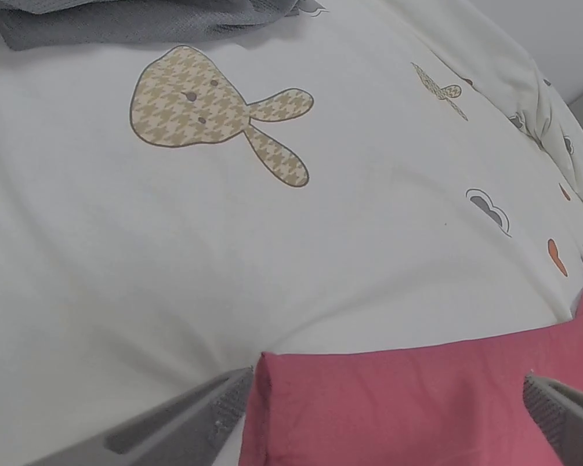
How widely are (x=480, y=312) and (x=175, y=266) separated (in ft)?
0.466

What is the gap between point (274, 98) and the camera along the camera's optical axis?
0.474ft

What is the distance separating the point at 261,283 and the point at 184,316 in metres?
0.026

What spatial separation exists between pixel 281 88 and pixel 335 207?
7.2 cm

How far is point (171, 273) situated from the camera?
0.290 ft

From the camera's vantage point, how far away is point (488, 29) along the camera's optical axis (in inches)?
13.81

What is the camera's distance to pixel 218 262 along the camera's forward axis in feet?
0.315

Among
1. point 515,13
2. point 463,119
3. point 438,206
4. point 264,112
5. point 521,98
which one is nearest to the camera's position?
point 264,112

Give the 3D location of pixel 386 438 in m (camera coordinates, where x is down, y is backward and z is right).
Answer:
(0.066, -0.081, 0.026)

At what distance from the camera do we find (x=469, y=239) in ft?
0.526

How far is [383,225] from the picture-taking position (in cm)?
13.5

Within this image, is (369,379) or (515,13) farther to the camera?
(515,13)

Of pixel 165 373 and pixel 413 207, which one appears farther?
pixel 413 207

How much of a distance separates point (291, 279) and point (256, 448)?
0.053m

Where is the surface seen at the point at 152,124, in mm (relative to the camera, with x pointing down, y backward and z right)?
(-39, -109, -53)

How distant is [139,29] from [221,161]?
2.95 inches

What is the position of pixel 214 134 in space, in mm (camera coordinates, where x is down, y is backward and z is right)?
(-38, -119, -32)

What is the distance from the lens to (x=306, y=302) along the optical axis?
101 mm

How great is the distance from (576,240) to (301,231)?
1.402 ft

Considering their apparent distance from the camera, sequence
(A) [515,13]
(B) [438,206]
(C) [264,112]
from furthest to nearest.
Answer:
1. (A) [515,13]
2. (B) [438,206]
3. (C) [264,112]

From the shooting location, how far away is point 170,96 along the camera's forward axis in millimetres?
118

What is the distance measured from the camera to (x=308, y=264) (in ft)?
0.357

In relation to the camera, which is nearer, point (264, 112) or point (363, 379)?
point (363, 379)
